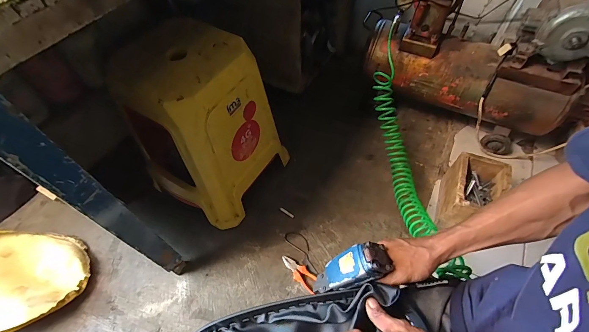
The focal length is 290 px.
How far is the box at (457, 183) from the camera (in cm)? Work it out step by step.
Edge pixels: (430, 215), (508, 164)
Real size ~ 28.3 cm
Apparent size = sqrt((508 - 430)**2 + (215 - 164)**2) = 93 px
Distance = focal length * real size / apparent size = 290 * 28.3 / 93 = 88.2 cm
